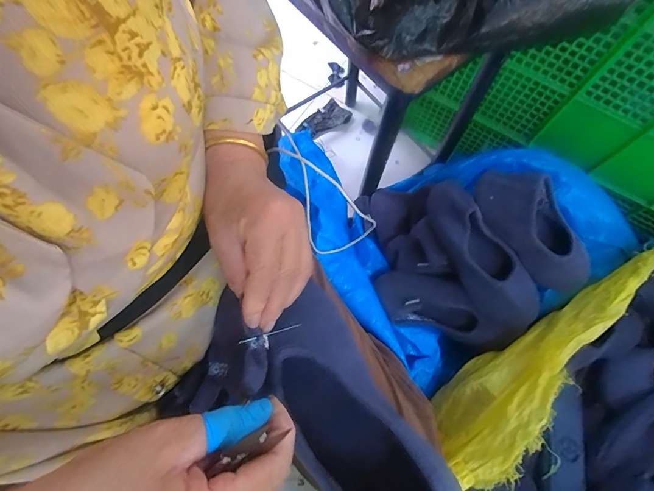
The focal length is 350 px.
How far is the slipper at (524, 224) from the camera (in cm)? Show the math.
Edges: (502, 172), (565, 293)
True size parallel to the image plane ≈ 19.6 cm
Apparent size = √((565 − 502)² + (293 − 172)²) = 136 px
Distance = focal length × true size ÷ apparent size = 350 × 19.6 ÷ 136 = 50.4 cm
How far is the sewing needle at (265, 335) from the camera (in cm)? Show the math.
Edges: (238, 343), (300, 325)
True size parallel to the image plane ≈ 5.0 cm
Apparent size = √((300 − 238)² + (343 − 325)²) = 65 px
Distance = focal length × true size ÷ apparent size = 350 × 5.0 ÷ 65 = 26.9 cm
